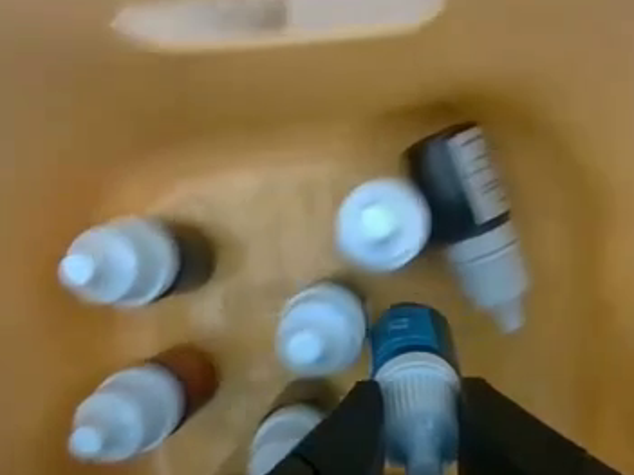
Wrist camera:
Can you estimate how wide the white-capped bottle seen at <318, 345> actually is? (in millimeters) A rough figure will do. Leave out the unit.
17

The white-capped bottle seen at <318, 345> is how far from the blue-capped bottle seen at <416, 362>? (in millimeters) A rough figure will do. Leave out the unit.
19

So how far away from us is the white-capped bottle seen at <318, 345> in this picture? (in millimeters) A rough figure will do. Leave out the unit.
111

